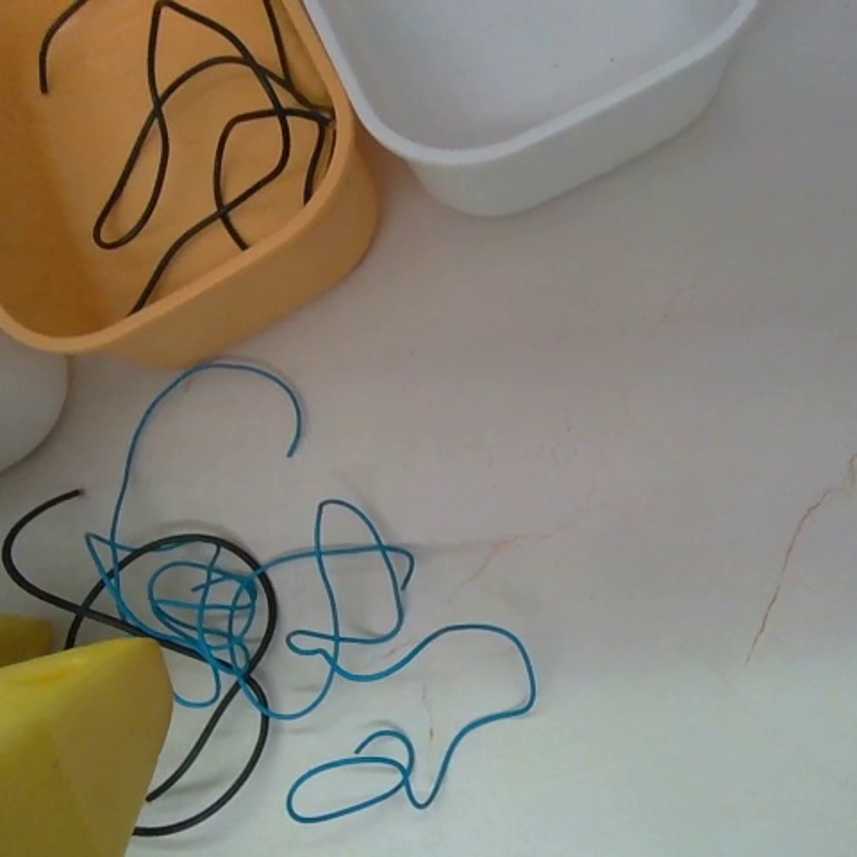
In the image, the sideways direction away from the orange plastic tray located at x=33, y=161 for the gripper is right.
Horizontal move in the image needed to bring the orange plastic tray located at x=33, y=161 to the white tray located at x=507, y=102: right.
